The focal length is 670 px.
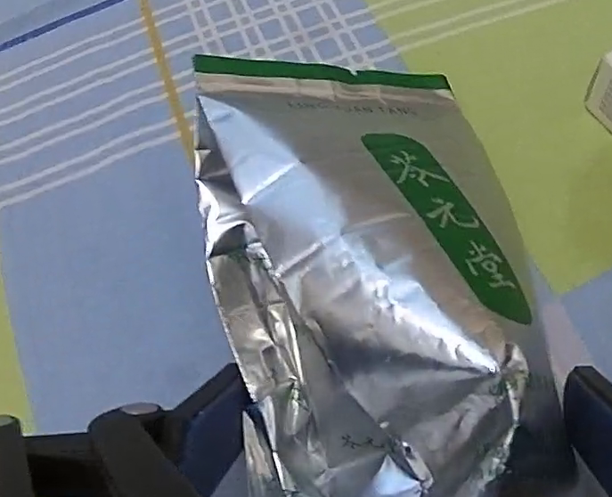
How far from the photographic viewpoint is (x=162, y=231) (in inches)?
7.40

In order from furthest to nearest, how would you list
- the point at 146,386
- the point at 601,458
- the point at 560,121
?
1. the point at 560,121
2. the point at 146,386
3. the point at 601,458

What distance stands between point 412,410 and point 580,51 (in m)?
0.151

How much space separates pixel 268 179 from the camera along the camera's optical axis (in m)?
0.138

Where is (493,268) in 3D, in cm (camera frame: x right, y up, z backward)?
(3.7, -0.4, -12.9)

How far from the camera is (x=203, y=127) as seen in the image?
0.146 metres

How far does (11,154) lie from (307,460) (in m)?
0.146

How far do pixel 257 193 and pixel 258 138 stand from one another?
0.045 ft

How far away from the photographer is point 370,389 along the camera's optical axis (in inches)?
4.69

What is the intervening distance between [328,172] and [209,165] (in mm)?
26

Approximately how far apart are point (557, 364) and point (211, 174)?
0.098 metres

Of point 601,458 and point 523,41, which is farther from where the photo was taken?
point 523,41

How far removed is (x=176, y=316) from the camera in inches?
6.93

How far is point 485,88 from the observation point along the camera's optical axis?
201 millimetres

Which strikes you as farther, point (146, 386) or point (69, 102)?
point (69, 102)

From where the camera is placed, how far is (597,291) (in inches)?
6.64

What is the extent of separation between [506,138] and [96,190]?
126mm

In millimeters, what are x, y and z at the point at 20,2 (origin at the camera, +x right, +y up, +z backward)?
(-118, 95, -236)

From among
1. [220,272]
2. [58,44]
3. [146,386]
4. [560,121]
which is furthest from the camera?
[58,44]

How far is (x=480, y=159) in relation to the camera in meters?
0.160

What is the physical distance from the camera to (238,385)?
12.9 centimetres

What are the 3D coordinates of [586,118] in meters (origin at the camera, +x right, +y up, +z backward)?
(0.088, 0.041, -0.194)

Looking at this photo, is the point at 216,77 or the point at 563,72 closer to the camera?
the point at 216,77
